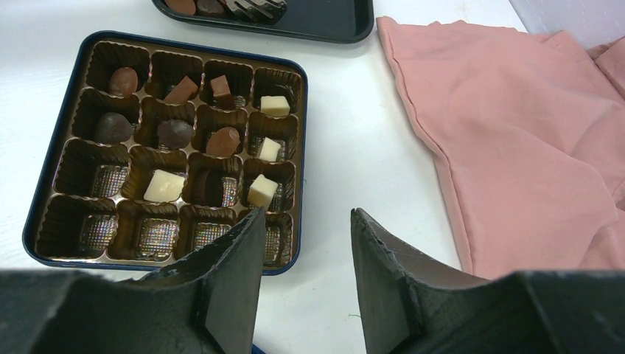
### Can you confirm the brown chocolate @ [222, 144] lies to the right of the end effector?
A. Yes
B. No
B. No

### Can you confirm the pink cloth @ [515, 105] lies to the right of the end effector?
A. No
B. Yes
B. Yes

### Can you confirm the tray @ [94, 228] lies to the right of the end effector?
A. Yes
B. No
B. No

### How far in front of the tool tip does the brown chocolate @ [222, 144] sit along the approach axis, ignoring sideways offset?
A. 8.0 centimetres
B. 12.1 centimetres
B. 12.1 centimetres

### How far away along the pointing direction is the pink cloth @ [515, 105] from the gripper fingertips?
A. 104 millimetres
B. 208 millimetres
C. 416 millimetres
B. 208 millimetres

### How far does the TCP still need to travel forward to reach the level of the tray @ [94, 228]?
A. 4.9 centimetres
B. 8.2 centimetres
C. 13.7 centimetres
A. 4.9 centimetres

